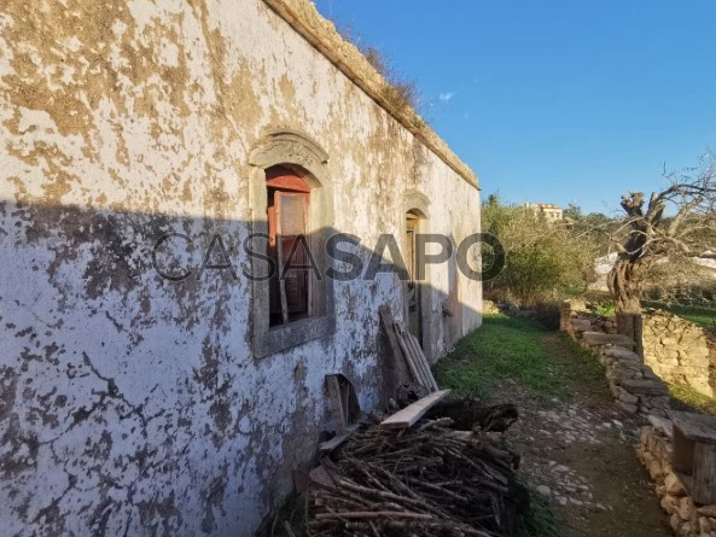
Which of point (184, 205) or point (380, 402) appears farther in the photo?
point (380, 402)

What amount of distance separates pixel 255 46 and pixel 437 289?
5.92 meters

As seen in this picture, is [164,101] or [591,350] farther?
[591,350]

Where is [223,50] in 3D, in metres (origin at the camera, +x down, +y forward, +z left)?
(-1.56, 2.66, 0.96)

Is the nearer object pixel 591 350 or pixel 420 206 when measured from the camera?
pixel 420 206

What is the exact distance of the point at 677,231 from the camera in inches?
348

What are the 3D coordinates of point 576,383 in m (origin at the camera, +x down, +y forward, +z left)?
(2.04, 7.38, -3.88)

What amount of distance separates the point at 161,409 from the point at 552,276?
55.0ft

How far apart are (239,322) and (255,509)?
55.3 inches

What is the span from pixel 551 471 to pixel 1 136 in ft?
17.6

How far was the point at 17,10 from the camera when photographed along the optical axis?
5.10ft

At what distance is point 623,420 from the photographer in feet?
19.5

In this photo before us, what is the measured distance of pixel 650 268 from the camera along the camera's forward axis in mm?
9244

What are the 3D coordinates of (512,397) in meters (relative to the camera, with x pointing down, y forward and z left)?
(2.03, 6.45, -2.42)

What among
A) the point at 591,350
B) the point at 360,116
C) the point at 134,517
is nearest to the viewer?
the point at 134,517

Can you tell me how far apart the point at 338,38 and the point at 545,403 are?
5.92 meters

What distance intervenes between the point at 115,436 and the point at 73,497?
0.97ft

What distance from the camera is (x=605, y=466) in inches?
184

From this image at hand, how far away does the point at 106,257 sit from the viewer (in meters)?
1.92

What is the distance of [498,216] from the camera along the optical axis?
19.5m

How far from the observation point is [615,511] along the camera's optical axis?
3.91 meters

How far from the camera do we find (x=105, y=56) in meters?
1.89

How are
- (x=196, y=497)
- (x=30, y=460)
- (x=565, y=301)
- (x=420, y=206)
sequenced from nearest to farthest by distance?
(x=30, y=460)
(x=196, y=497)
(x=420, y=206)
(x=565, y=301)
